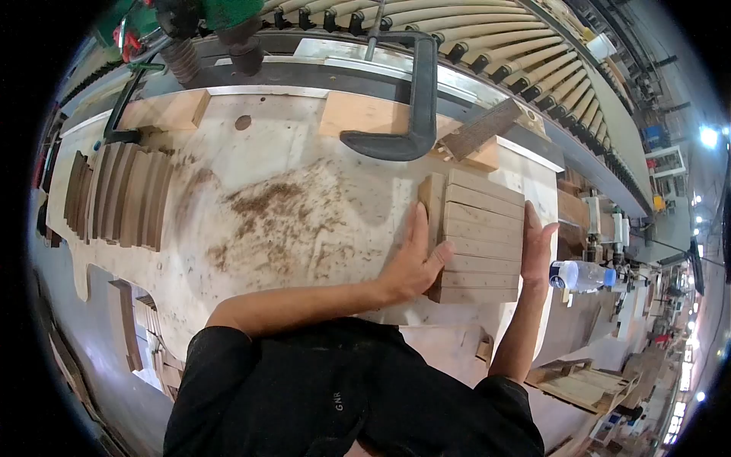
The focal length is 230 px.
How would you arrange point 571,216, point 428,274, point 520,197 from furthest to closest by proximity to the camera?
point 571,216
point 520,197
point 428,274

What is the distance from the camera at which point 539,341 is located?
20.13 inches

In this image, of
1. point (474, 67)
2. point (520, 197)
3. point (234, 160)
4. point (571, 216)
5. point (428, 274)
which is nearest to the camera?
point (428, 274)

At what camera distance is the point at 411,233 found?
35.4 centimetres

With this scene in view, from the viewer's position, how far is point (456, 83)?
499 millimetres

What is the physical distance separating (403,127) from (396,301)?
11.59 inches

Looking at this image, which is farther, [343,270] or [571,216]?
[571,216]

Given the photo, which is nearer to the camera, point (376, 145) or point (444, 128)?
point (376, 145)

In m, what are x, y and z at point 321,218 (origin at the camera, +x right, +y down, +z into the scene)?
(-0.110, -0.026, 0.380)

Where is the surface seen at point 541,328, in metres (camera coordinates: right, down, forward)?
(0.433, 0.265, 0.511)

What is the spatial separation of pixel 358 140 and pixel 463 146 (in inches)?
7.76

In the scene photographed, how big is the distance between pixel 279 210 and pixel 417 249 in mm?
237

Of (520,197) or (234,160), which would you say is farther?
(520,197)

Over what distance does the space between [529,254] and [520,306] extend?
0.11m

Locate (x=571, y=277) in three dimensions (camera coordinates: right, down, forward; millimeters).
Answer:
(420, 100, 405)

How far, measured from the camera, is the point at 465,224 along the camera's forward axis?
361 millimetres

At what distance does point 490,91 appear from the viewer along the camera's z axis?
0.54m

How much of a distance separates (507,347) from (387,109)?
51.2 centimetres

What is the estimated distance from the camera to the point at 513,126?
45.6 cm

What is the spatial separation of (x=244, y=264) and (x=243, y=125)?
261 mm

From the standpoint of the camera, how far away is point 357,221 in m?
0.40

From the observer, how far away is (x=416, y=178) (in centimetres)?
42.6

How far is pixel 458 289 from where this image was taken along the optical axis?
351 mm
